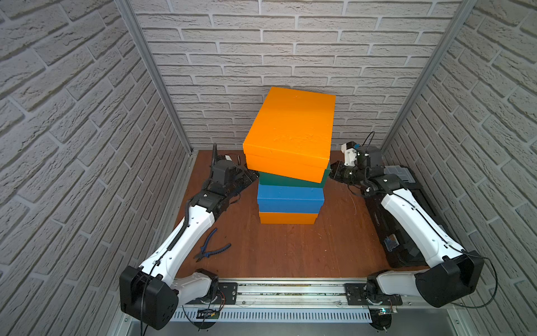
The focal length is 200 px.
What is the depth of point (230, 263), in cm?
82.9
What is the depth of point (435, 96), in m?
0.859
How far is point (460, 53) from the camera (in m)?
0.746
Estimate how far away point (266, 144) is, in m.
0.583
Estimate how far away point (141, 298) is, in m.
0.420
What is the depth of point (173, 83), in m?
0.948
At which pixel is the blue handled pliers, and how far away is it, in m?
(198, 257), 0.831 m
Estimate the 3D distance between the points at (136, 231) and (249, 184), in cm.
51.3
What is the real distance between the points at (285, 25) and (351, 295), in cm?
104.3
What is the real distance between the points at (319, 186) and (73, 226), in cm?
75.4
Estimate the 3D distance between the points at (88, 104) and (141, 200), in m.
0.398
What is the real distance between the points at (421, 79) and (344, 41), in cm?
40.3
